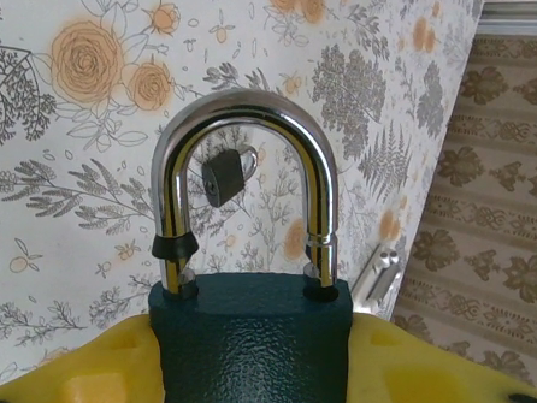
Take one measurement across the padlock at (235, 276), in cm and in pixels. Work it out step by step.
Actual span ≈ 3.2 cm
Edges: (161, 276), (336, 276)
Span in the image = 336 - 161 = 175 px
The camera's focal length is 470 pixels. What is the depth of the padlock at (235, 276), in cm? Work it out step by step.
Distance = focal length · actual span / span in the image = 470 · 3.2 / 175 = 8.6 cm
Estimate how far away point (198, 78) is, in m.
0.293
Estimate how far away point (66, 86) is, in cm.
22.6
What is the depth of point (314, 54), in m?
0.391
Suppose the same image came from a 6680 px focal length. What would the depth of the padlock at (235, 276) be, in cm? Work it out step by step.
Distance = focal length · actual span / span in the image = 6680 · 3.2 / 175 = 122.1 cm
